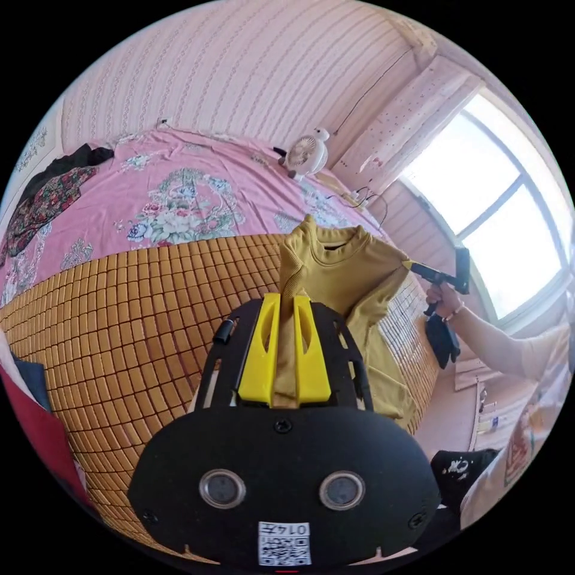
Estimate the distance from the camera to the spot at pixel (184, 373). Use inches. No need to be exact.
9

How far is the spot at pixel (378, 206) from me, looking through this camera? Use inches. No need to be exact.
58

How far is the pink floral sheet at (179, 192) from where the picture was taken? Use inches. No need to be exact.
16

